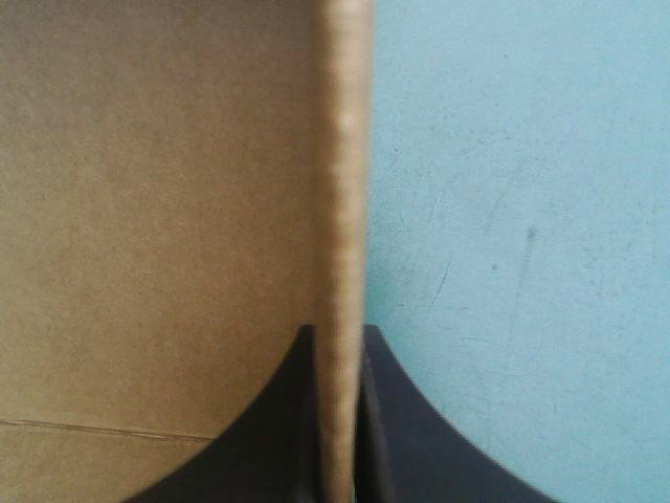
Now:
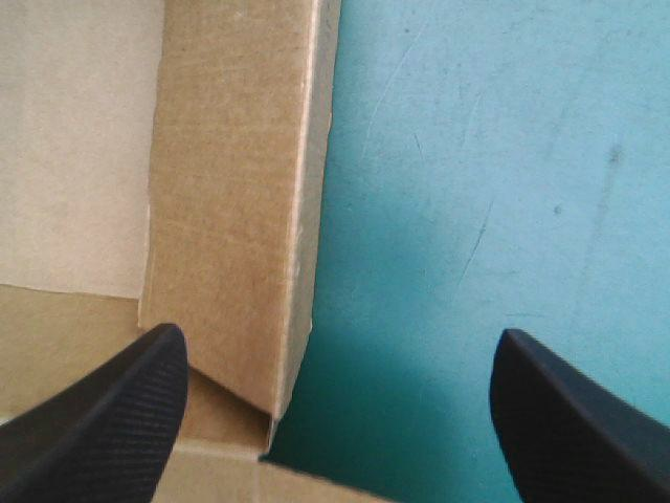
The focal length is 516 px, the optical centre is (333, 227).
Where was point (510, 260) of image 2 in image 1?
[463, 299]
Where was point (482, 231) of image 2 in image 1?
[444, 278]
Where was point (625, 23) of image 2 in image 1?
[533, 153]
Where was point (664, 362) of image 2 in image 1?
[574, 379]
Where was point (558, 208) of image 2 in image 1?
[495, 265]
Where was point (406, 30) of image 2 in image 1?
[396, 150]
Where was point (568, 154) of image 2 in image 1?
[500, 231]
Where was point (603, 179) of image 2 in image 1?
[524, 248]
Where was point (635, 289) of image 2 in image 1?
[550, 324]
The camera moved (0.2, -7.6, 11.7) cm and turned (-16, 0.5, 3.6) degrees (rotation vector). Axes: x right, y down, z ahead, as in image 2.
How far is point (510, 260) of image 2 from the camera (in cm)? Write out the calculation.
Same point in image 1: (463, 299)
Lens distortion: small
Without the rotation = (463, 299) rotated by (16, -0.5, -3.6) degrees = (458, 146)
Shift in y = 146 − 260 = -114 px
Pixels from centre = 146 − 227 = -81 px
Depth = (focal length × move down − pixels from centre × move ahead) / shift = (516 × (-7.6) − (-81) × 11.7) / (-114) = (-3921.6 − (-947.7)) / (-114) = -2973.9 / (-114) = 26.1 cm
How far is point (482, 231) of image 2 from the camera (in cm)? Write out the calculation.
Same point in image 1: (444, 278)
Lens distortion: small
Without the rotation = (444, 278) rotated by (16, -0.5, -3.6) degrees = (439, 126)
Shift in y = 126 − 231 = -105 px
Pixels from centre = 126 − 227 = -101 px
Depth = (focal length × move down − pixels from centre × move ahead) / shift = (516 × (-7.6) − (-101) × 11.7) / (-105) = (-3921.6 − (-1181.7)) / (-105) = -2739.9 / (-105) = 26.1 cm
